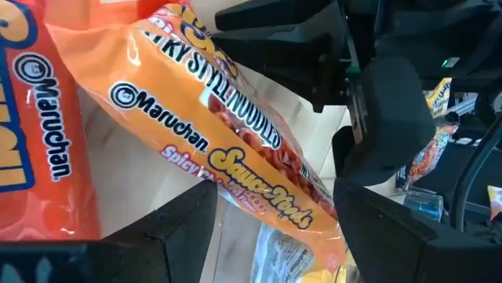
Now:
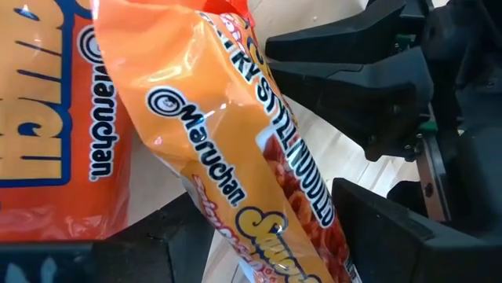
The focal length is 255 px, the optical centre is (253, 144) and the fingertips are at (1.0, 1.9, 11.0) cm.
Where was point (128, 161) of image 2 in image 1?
[84, 162]
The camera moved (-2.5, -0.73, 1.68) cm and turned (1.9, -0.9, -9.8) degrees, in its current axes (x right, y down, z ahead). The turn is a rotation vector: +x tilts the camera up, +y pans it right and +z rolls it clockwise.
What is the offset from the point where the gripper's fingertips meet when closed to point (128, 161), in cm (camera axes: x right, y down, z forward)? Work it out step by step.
Same point in image 1: (84, 162)
Lens distortion: small
Without the rotation = (84, 162) rotated by (-1.9, 0.9, 9.8) degrees = (88, 142)
Parallax in x = 88 - 128 = -40 px
Pixels from centre = 88 - 253 = -165 px
Depth = (focal length × move right - pixels from centre × move ahead) / parallax = (255 × (-2.5) - (-165) × 1.68) / (-40) = (-637.5 - (-277.2)) / (-40) = -360.3 / (-40) = 9.0 cm
Right of the camera = (x - centre x) × depth / focal length = (128 - 253) × 9.0 / 255 = -4.4 cm
Down from the camera = (y - centre y) × depth / focal length = (161 - 144) × 9.0 / 255 = 0.6 cm
Offset = (right, down, depth) - fingertips = (-4.4, 0.6, 9.0) - (1.0, 1.9, 11.0) = (-5.4, -1.3, -2.0) cm
Would the fingertips close on that exact spot? no
